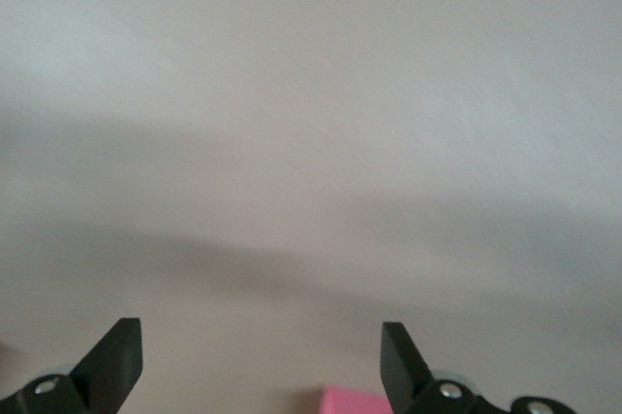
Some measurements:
Question: What distance is the bright pink block at (x=351, y=413) from the robot's fingertips? [inches]
Answer: 4.8 inches

